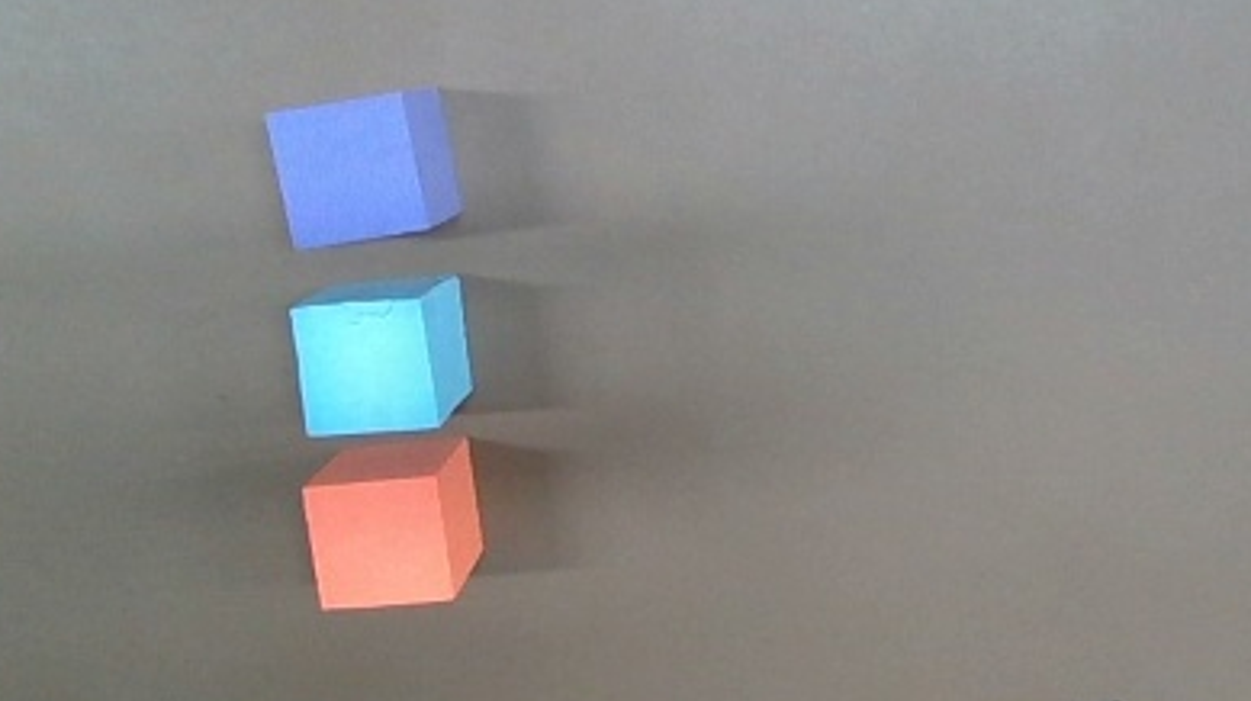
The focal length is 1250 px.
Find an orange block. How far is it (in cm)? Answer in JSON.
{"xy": [393, 516], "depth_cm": 56.7}
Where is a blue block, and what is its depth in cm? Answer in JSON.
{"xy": [384, 368], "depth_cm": 54.8}
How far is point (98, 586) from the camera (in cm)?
63.9
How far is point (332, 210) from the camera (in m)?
0.54
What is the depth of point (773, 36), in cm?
58.7
